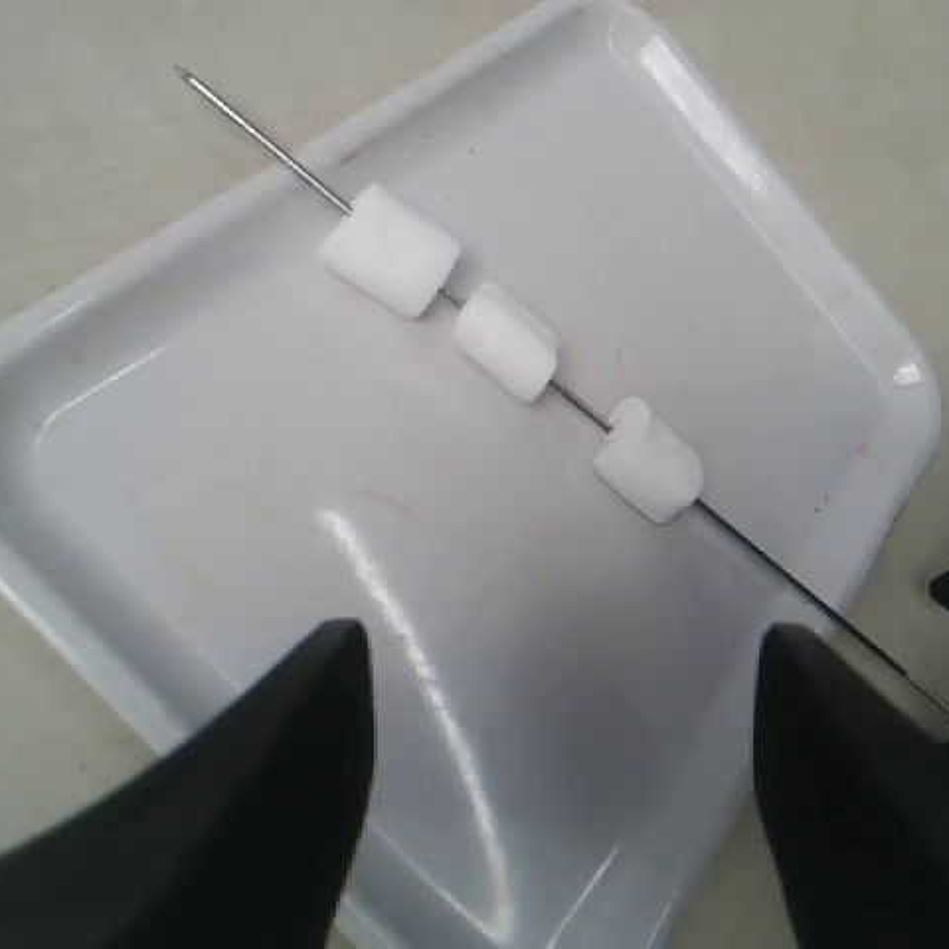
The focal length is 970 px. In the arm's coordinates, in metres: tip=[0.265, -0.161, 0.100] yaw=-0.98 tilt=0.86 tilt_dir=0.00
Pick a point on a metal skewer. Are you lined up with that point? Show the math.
Metal skewer: pixel (256, 133)
Spot straight below the gripper: (280, 717)
Error right in the picture ≈ -0.018 m
Error up in the picture ≈ 0.142 m
Picture right, in the arm's axes = (cos(yaw), sin(yaw)) = (cos(-0.98), sin(-0.98)) = (0.557, -0.830)
Picture up, in the arm's axes = (-sin(yaw), cos(yaw)) = (0.830, 0.557)
Move = error right × picture right + error up × picture up = -0.018 × (0.557, -0.830) + 0.142 × (0.830, 0.557) = (0.108, 0.094) m
New position = tip + move = (0.265, -0.161) + (0.108, 0.094) = (0.373, -0.067) m
Distance to move = √(0.108² + 0.094²) = 0.143 m
Lined up (within 0.02 m)? 0.143 ≥ 0.02, so no
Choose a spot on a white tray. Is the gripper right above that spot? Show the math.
White tray: pixel (169, 455)
Spot straight below the gripper: (280, 717)
Error right in the picture ≈ -0.029 m
Error up in the picture ≈ 0.054 m
Picture right, in the arm's axes = (cos(yaw), sin(yaw)) = (cos(-0.98), sin(-0.98)) = (0.557, -0.830)
Picture up, in the arm's axes = (-sin(yaw), cos(yaw)) = (0.830, 0.557)
Move = error right × picture right + error up × picture up = -0.029 × (0.557, -0.830) + 0.054 × (0.830, 0.557) = (0.029, 0.054) m
New position = tip + move = (0.265, -0.161) + (0.029, 0.054) = (0.294, -0.107) m
Distance to move = √(0.029² + 0.054²) = 0.061 m
Lined up (within 0.02 m)? 0.061 ≥ 0.02, so no
